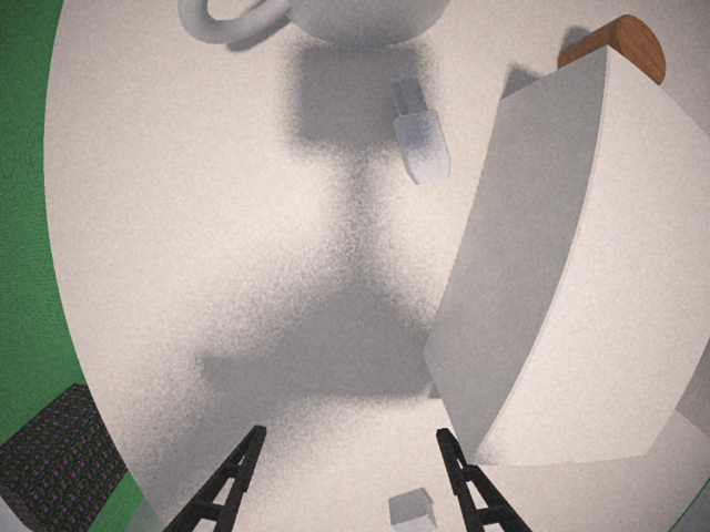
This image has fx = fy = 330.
(1) Where along the depth axis is the plug at (419, 134), counting from the camera?
Solution: 0.121 metres.
(2) Taking 2 metres as the threshold, is the spot at pixel (52, 413) beyond it from the camera?
Solution: No.
(3) More than 0.07 metres between the camera and the cube at (412, 512)?
Solution: Yes.
(4) distance camera the cylinder at (625, 43)
Solution: 0.075 metres.
(5) What's the camera depth reading for the box at (578, 273)?
Solution: 0.068 metres.
(6) Say the depth of the spot at pixel (327, 521).
Solution: 0.189 metres.
(7) depth of the spot at pixel (316, 313)
Solution: 0.150 metres.
